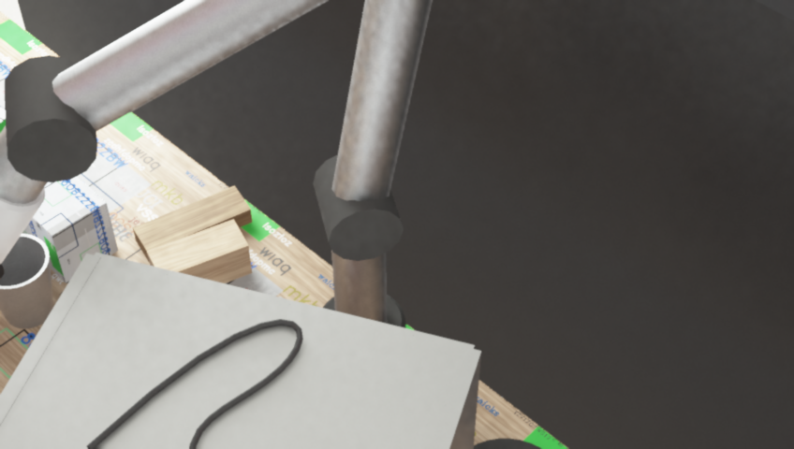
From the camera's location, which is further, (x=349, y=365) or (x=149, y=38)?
(x=149, y=38)

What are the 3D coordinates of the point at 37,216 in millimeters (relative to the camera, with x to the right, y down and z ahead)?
(-355, -8, 1295)

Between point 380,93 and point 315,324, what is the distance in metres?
0.213

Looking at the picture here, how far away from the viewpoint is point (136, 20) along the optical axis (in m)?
1.714

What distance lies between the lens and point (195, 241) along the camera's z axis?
1314 mm

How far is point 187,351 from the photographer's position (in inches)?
34.43

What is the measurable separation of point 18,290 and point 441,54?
462mm

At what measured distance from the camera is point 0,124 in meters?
1.386

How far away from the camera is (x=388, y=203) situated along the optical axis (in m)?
1.106

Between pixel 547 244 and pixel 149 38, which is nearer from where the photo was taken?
pixel 149 38

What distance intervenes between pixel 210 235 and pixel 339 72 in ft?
0.785

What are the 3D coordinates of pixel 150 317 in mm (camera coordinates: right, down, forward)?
(-168, 64, 893)

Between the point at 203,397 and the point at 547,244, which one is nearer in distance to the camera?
the point at 203,397

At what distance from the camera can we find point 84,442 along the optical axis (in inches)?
32.57

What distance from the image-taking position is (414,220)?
148.3 centimetres

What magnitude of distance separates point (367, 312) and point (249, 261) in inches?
6.88

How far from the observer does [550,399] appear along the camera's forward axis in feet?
4.884
